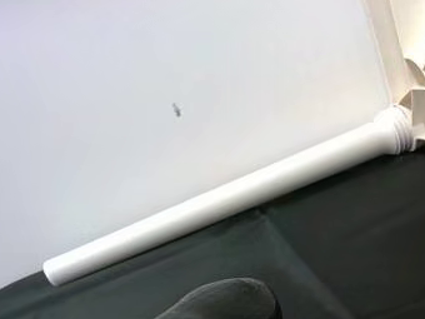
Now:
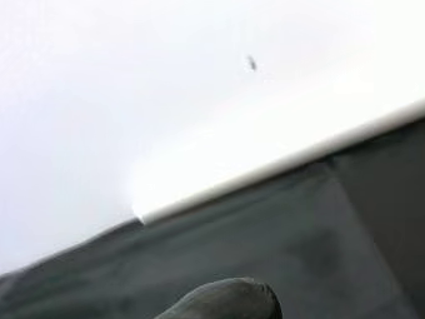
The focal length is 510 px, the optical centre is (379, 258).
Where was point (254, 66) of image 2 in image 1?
[178, 113]
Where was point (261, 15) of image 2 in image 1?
[193, 63]
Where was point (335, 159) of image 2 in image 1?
[265, 207]
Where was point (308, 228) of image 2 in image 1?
[247, 269]
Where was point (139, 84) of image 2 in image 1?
[58, 127]
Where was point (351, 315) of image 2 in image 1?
out of view
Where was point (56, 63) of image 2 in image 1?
out of view
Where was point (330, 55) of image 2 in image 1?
[262, 104]
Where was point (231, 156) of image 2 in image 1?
[159, 203]
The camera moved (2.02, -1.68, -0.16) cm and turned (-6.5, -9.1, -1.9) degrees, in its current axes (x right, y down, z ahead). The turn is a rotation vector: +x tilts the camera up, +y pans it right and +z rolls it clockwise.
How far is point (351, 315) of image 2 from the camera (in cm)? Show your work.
In image 1: out of view, so can't triangulate
Depth by eye ~ 30.6 cm
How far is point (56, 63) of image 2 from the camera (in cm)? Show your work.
In image 1: out of view, so can't triangulate
Depth by eye ~ 53.9 cm
